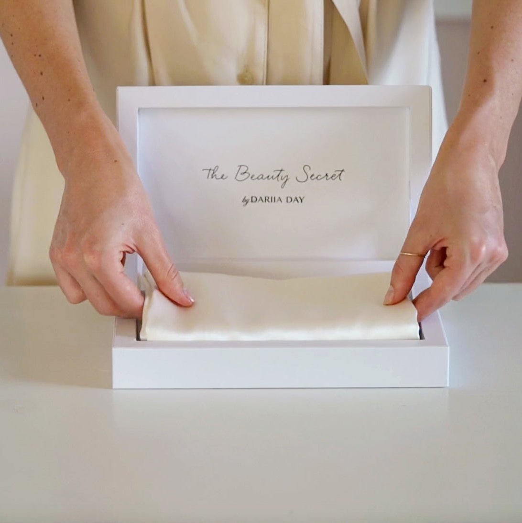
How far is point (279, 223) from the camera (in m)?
1.210
